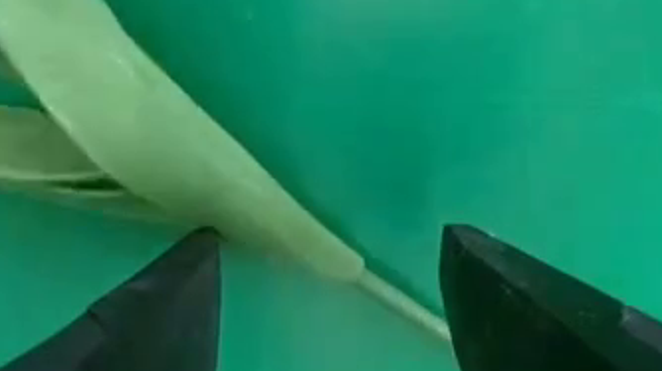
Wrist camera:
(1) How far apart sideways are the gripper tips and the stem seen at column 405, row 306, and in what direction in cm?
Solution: Approximately 1.9cm right.
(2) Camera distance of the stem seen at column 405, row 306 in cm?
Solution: It's 13.1cm away.
